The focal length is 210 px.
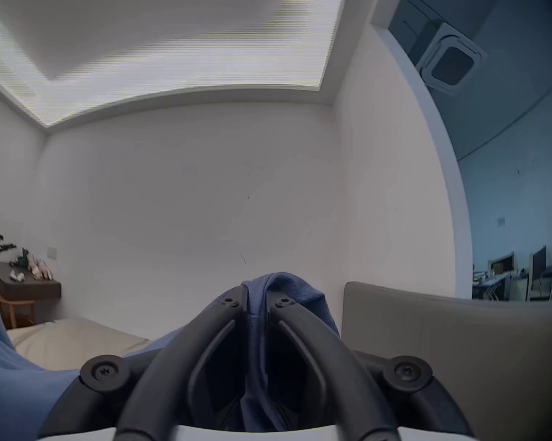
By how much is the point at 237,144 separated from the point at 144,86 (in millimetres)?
1046

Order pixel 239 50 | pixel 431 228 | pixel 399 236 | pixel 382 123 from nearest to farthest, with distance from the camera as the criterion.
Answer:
1. pixel 431 228
2. pixel 399 236
3. pixel 382 123
4. pixel 239 50

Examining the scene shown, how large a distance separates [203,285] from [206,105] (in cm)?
139.1

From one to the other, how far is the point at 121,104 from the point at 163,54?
61.5 cm

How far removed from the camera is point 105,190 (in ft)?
4.106

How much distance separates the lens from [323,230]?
131.6 cm

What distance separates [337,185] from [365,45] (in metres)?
0.937

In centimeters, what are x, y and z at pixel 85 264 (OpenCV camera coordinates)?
(-148.1, 38.7, 112.6)

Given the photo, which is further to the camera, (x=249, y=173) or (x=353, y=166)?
(x=249, y=173)

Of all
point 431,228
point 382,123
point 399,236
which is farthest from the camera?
point 382,123

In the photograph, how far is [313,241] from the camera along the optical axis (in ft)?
4.253

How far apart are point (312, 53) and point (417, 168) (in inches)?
45.15

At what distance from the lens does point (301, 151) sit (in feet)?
4.628

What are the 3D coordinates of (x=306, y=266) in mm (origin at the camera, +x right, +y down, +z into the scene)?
(194, 286, 1265)

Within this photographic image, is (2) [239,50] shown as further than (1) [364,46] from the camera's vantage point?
Yes

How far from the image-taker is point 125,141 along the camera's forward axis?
4.397 ft

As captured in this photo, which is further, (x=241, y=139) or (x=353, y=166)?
(x=241, y=139)

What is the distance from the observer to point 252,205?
1.313 m

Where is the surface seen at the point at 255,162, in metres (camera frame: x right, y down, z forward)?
(-0.139, -0.399, 1.370)

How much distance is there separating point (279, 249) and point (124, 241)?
1096 millimetres

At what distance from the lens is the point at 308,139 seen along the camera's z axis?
1.434 meters

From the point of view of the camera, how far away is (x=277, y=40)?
3.491 ft

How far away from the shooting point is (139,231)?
4.008 feet
